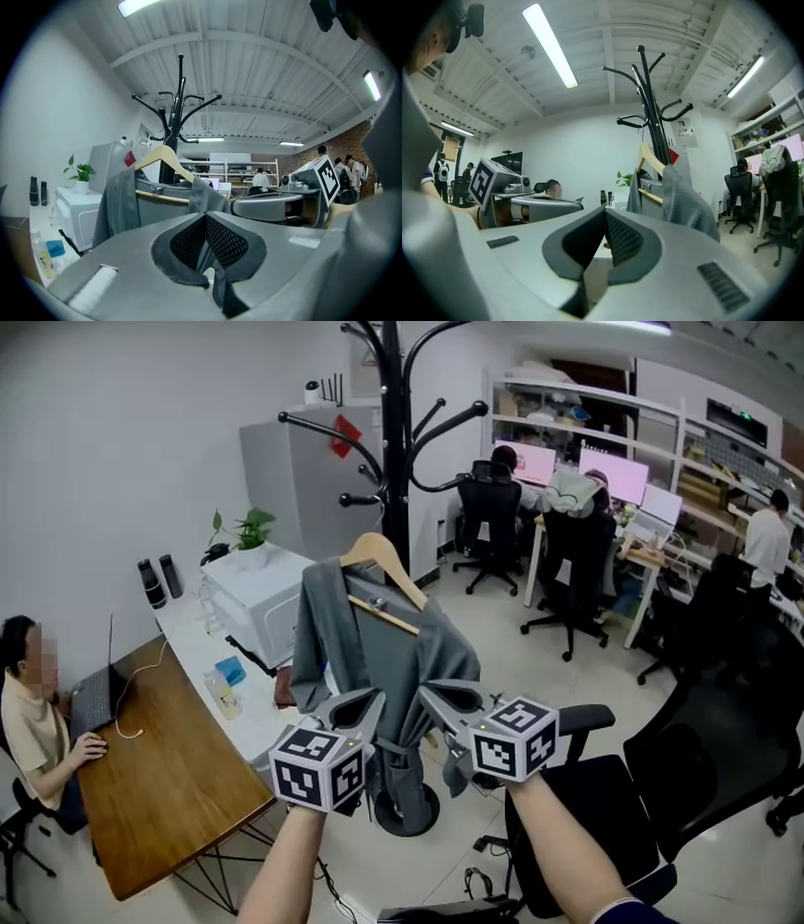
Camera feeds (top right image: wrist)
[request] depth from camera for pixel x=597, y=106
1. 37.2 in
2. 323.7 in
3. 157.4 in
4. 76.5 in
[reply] 4
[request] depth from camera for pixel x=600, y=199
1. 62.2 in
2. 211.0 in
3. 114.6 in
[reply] 1
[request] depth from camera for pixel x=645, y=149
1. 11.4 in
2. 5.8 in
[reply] 1
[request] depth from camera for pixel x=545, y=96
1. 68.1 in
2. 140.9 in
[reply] 1
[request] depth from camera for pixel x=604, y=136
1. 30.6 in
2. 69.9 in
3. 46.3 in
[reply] 2
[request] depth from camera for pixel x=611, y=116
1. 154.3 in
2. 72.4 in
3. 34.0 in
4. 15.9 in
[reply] 2
